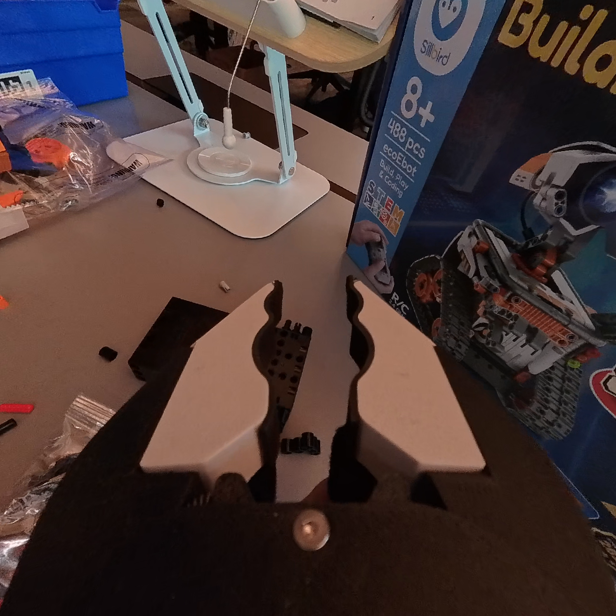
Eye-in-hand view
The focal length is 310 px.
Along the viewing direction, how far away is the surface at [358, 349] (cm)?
Approximately 10.5 centimeters.
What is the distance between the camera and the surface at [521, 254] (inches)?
Close to 6.6 inches.
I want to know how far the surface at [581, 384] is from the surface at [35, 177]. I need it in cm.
The distance is about 43.1 centimeters.
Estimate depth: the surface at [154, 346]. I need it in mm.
Estimated at 201 millimeters.
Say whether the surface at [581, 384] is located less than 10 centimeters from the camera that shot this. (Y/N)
N.
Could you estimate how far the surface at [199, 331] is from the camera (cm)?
About 21.5 centimeters from the camera.
